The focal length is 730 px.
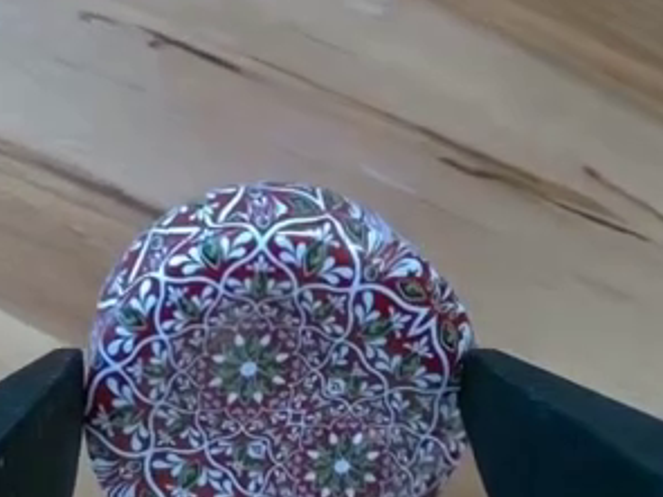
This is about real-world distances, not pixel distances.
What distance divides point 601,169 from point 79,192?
9.6 centimetres

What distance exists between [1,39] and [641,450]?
0.120 metres

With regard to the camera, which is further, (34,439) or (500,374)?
(500,374)

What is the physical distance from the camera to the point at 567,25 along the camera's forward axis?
0.122 meters

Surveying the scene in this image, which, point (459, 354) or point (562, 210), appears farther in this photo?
point (562, 210)

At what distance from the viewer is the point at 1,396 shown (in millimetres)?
81

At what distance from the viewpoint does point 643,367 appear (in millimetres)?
149

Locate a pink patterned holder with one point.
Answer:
[279,374]

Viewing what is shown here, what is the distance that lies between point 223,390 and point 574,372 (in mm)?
77

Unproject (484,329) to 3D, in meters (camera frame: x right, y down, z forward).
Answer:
(0.029, 0.016, 0.147)

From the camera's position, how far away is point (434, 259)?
14.1 cm

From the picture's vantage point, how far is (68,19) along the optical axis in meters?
0.126

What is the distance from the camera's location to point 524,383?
0.312 ft

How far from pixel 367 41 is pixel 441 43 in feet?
0.040

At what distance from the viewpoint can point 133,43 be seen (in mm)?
127

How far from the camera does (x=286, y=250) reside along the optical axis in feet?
0.327

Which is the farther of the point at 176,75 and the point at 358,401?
the point at 176,75

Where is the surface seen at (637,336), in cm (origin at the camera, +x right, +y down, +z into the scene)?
(5.6, 1.6, 14.6)
